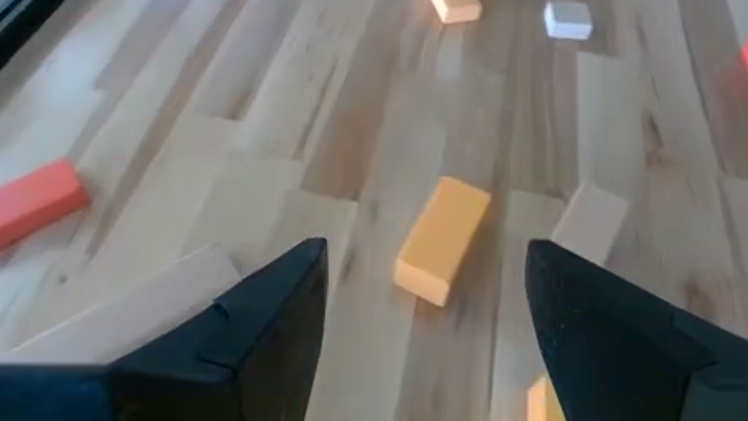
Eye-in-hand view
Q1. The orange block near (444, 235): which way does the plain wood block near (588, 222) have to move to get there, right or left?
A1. left

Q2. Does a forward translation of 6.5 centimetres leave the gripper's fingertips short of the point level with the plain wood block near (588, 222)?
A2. yes

